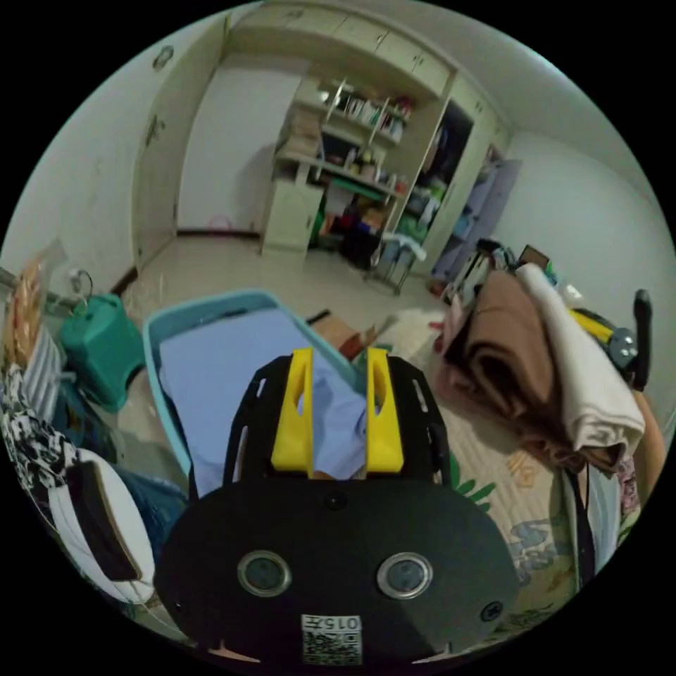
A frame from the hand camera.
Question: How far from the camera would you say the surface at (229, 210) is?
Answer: 1.594 meters

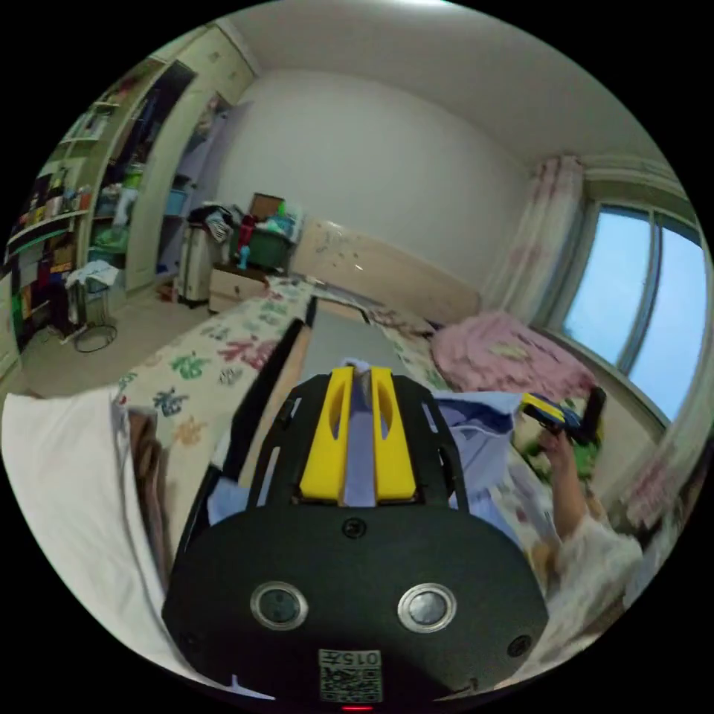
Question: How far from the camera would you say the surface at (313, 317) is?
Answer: 1.187 meters

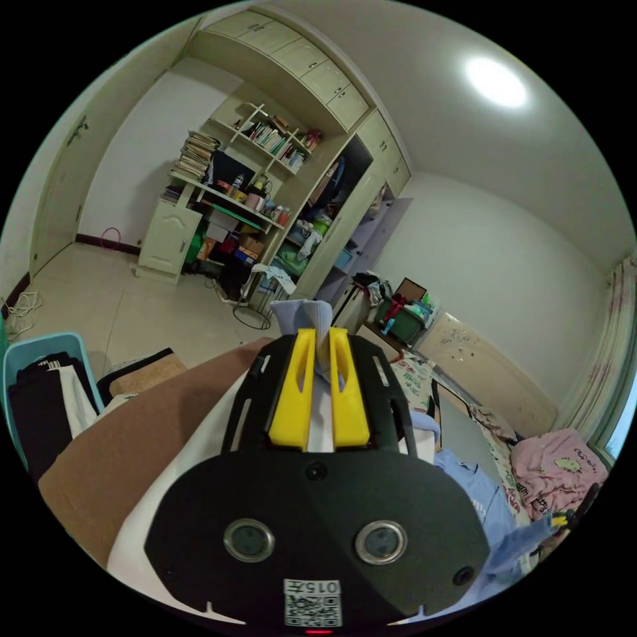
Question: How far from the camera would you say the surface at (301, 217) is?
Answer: 1.958 meters

